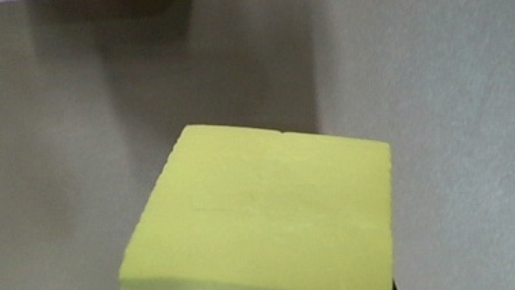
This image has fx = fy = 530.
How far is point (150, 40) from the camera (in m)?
0.217
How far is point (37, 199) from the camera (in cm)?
23.7
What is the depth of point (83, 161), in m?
0.232
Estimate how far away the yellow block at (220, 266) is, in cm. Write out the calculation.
Real span ≈ 5.9 cm
Edge pixels: (121, 266), (391, 266)
Span in the image = 391 - 121 = 270 px
Distance from the camera = focal length * real span / span in the image = 530 * 5.9 / 270 = 11.6 cm
